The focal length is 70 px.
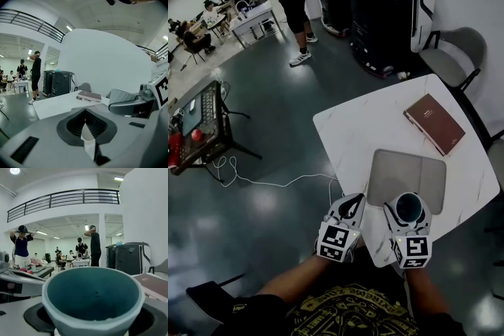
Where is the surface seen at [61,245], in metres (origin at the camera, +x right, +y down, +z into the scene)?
(-1.838, -0.557, 6.061)

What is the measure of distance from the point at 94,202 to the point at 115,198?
0.980 meters

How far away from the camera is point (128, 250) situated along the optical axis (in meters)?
1.157

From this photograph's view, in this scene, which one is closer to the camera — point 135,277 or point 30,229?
point 135,277

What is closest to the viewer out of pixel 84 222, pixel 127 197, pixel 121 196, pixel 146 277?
pixel 146 277

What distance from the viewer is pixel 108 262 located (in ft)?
7.063

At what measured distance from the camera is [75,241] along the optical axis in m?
5.939

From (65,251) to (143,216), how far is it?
18.418 ft

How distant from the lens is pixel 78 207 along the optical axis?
273.4cm

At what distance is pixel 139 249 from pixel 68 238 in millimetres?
5435

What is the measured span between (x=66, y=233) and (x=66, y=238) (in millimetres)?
510

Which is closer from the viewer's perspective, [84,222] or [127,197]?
[127,197]

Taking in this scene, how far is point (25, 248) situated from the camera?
4.677 feet

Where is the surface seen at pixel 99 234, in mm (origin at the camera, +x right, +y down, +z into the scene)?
(577, -686, 2747)

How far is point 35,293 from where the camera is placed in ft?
0.368

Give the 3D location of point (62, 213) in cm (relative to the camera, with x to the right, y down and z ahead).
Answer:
(-86.5, -154.2, 280.6)

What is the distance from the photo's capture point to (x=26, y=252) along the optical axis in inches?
57.17

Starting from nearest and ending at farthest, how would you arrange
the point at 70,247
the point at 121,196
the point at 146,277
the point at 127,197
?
the point at 146,277 → the point at 127,197 → the point at 121,196 → the point at 70,247

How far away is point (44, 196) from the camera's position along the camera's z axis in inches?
115.85

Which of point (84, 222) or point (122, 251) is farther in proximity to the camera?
point (84, 222)

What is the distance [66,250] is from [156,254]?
5807 millimetres

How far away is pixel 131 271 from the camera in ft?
3.790

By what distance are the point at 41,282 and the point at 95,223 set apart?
474.9cm
